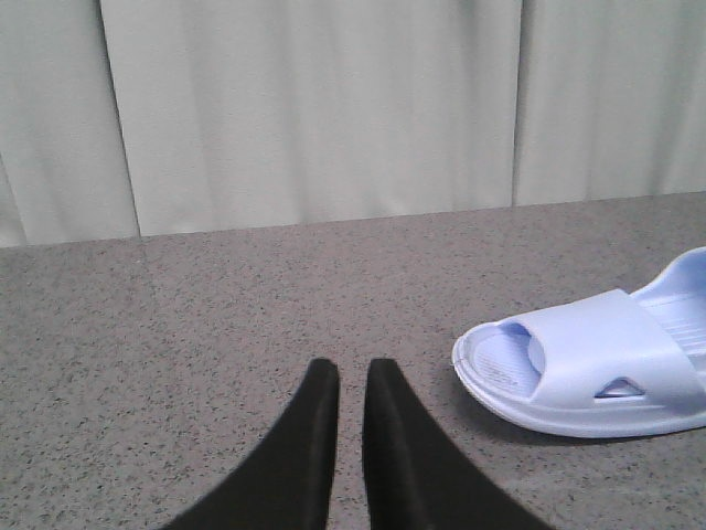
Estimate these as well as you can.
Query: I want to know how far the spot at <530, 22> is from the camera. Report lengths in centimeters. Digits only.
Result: 58
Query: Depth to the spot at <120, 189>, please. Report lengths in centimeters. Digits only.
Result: 59
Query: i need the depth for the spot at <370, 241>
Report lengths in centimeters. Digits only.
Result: 59
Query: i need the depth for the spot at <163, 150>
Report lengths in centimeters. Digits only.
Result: 57
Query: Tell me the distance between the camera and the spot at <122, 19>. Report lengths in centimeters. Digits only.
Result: 52
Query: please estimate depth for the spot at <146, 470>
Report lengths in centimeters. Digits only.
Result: 32
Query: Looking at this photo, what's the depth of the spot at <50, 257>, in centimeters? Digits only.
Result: 57
